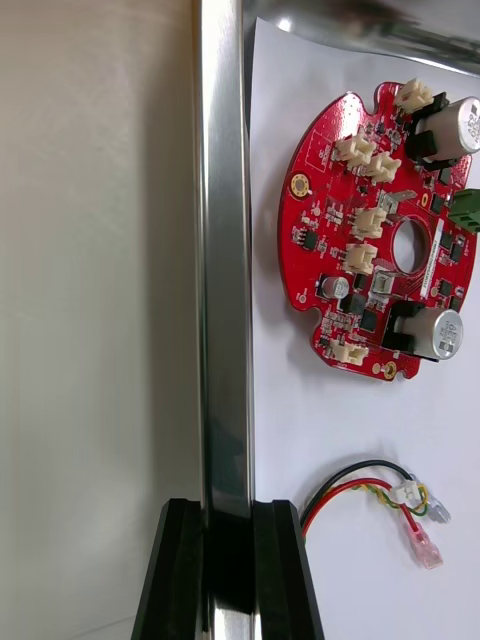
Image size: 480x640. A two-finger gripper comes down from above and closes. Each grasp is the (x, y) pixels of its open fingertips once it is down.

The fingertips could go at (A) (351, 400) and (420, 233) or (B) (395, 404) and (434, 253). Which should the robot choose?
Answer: B

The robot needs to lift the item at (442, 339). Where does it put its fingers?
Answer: [[409, 381], [428, 275]]

